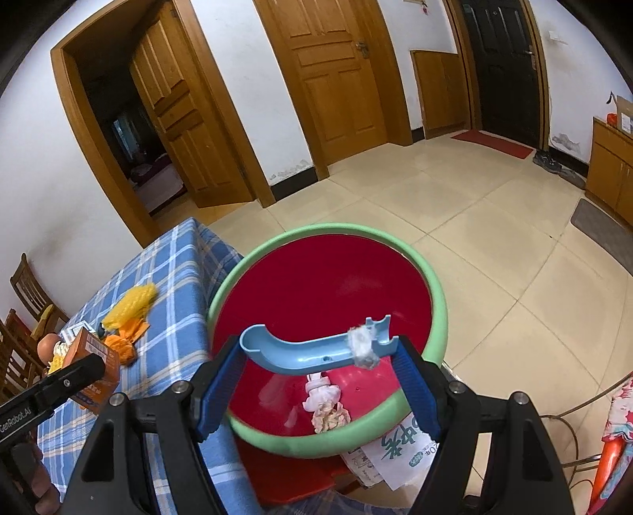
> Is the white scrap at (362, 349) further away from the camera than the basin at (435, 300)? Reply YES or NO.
NO
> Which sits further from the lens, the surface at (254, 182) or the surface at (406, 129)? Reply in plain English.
Depth comparison of the surface at (406, 129) and the surface at (254, 182): the farther is the surface at (406, 129).
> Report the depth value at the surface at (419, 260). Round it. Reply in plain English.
The surface at (419, 260) sits 8 inches from the camera.
